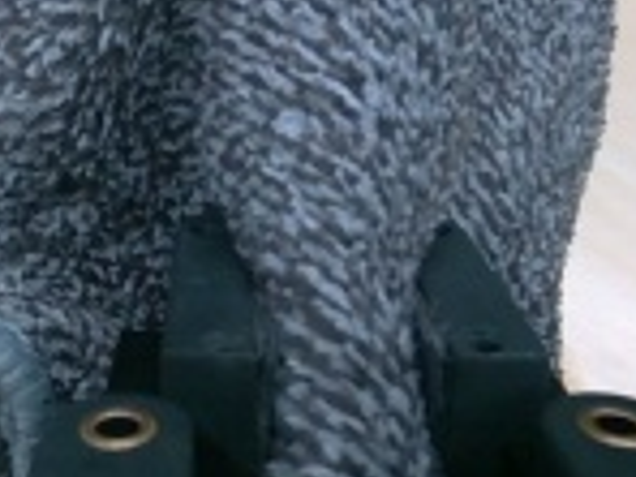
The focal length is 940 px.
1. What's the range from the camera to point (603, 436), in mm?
approximately 74 mm
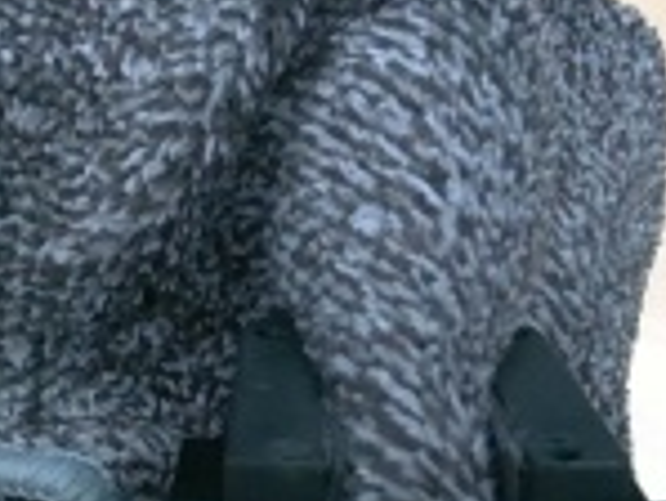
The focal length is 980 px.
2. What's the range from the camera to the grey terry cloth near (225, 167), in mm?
approximately 97 mm
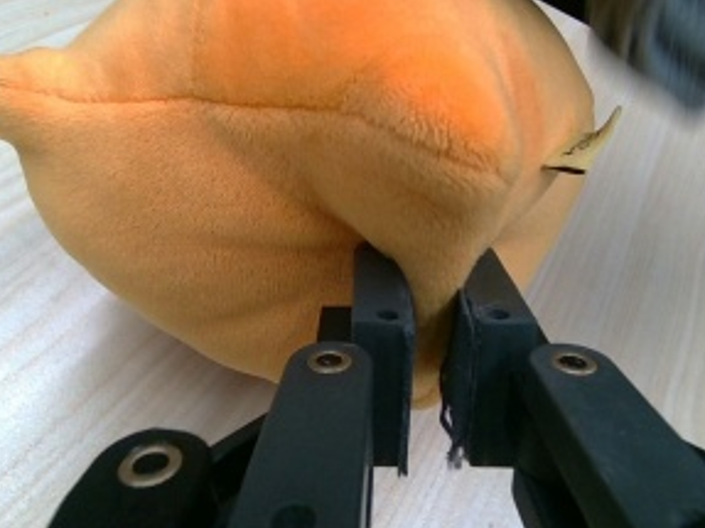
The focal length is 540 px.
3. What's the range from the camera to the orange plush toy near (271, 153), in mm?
approximately 90 mm
